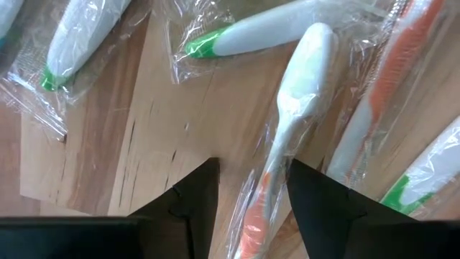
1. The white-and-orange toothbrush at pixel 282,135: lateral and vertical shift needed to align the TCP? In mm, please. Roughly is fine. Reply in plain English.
Move the gripper 9 millimeters to the right and 24 millimeters up.
